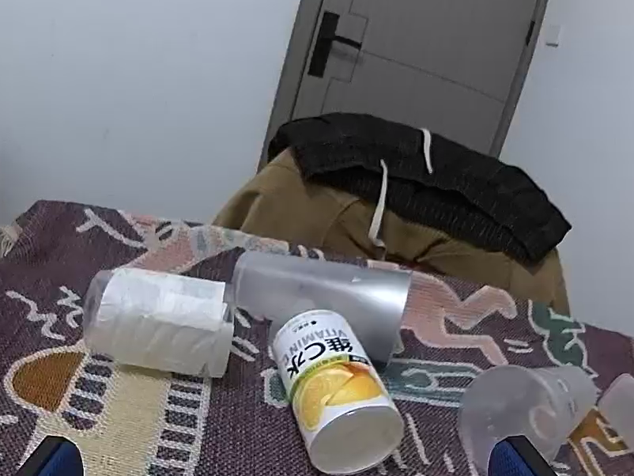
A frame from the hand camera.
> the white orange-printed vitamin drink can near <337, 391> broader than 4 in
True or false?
False
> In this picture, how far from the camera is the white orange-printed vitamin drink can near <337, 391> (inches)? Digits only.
11.4
